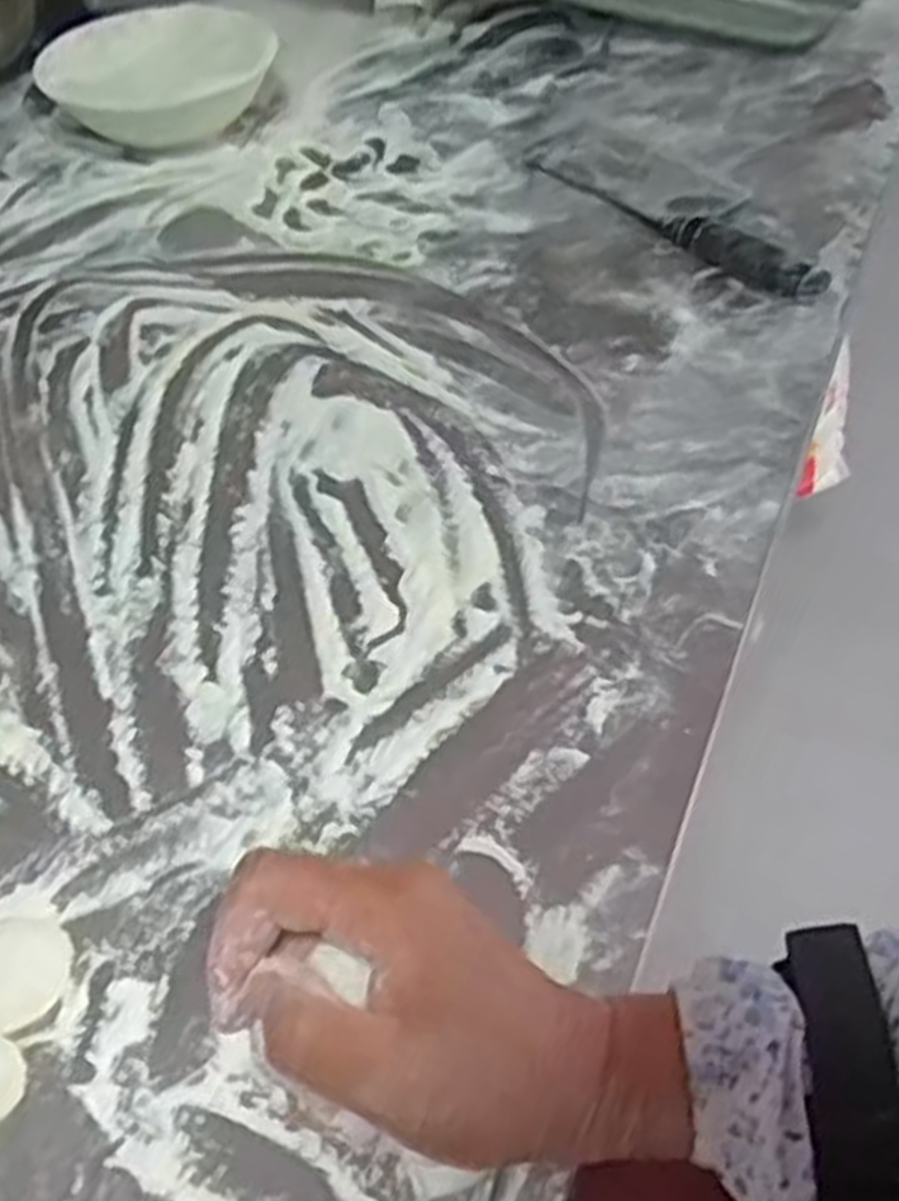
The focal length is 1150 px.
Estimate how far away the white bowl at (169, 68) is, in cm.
89.3
